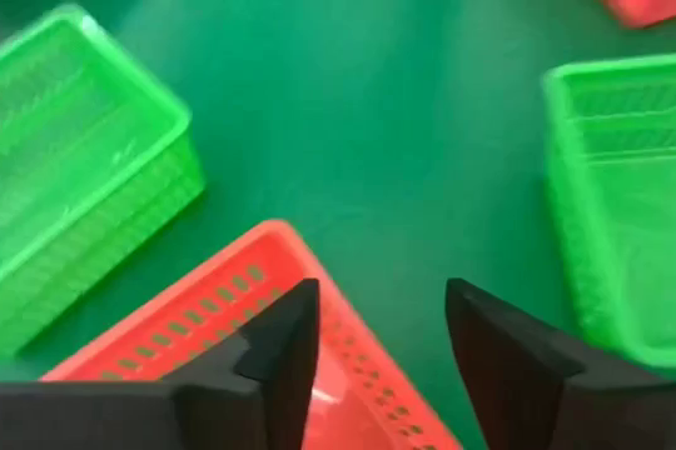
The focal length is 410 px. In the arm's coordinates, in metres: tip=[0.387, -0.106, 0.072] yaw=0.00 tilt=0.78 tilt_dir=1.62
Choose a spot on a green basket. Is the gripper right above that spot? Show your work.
Green basket: pixel (71, 170)
Spot straight below the gripper: (379, 344)
Offset right in the picture ~ -0.176 m
Offset up in the picture ~ 0.102 m
Picture right, in the arm's axes = (cos(yaw), sin(yaw)) = (cos(0.00), sin(0.00)) = (1.000, 0.000)
Picture up, in the arm's axes = (-sin(yaw), cos(yaw)) = (0.000, 1.000)
Move = offset right * picture right + offset up * picture up = -0.176 * (1.000, 0.000) + 0.102 * (0.000, 1.000) = (-0.176, 0.102) m
New position = tip + move = (0.387, -0.106) + (-0.176, 0.102) = (0.211, -0.004) m
Length of the move = sqrt((-0.176)**2 + 0.102**2) = 0.203 m
Lined up (within 0.02 m)? 0.203 >= 0.02, so no
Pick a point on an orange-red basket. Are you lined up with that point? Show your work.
Orange-red basket: pixel (372, 414)
Spot straight below the gripper: (379, 344)
Offset right in the picture ~ -0.003 m
Offset up in the picture ~ -0.029 m
Picture right, in the arm's axes = (cos(yaw), sin(yaw)) = (cos(0.00), sin(0.00)) = (1.000, 0.000)
Picture up, in the arm's axes = (-sin(yaw), cos(yaw)) = (0.000, 1.000)
Move = offset right * picture right + offset up * picture up = -0.003 * (1.000, 0.000) + (-0.029) * (0.000, 1.000) = (-0.003, -0.029) m
New position = tip + move = (0.387, -0.106) + (-0.003, -0.029) = (0.384, -0.135) m
Length of the move = sqrt((-0.003)**2 + (-0.029)**2) = 0.029 m
Lined up (within 0.02 m)? 0.029 >= 0.02, so no
